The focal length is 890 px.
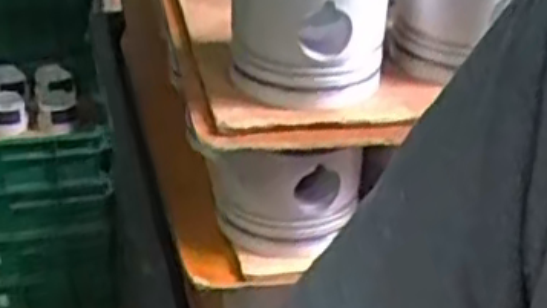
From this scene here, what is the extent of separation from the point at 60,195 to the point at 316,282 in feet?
4.018

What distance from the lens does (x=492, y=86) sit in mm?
273

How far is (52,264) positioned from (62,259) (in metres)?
0.018

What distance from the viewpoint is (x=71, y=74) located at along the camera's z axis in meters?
1.531

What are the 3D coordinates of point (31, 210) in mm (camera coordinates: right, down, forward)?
(-406, 95, 1514)

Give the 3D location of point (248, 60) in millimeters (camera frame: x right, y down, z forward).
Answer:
(-14, -54, 521)

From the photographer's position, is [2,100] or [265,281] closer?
[265,281]

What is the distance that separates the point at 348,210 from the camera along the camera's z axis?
0.548 meters

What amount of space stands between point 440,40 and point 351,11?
7.3 cm

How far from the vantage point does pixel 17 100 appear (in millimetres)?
1511

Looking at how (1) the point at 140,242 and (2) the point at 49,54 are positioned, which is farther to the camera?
(2) the point at 49,54

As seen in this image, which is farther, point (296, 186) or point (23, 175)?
point (23, 175)

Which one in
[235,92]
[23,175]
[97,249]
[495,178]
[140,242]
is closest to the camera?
[495,178]

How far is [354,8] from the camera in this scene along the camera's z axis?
0.482 meters

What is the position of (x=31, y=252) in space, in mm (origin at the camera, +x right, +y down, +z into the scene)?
(-420, 170, 1569)

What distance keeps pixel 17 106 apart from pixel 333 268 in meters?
1.254

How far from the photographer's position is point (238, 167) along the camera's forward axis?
541 millimetres

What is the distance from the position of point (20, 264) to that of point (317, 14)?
121.0 centimetres

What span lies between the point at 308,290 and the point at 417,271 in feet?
0.221

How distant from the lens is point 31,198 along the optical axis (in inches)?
59.19

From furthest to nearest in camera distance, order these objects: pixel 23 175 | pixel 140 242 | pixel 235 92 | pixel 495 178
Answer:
pixel 23 175, pixel 140 242, pixel 235 92, pixel 495 178

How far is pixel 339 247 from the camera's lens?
1.126ft

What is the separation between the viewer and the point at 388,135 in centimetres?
49.3
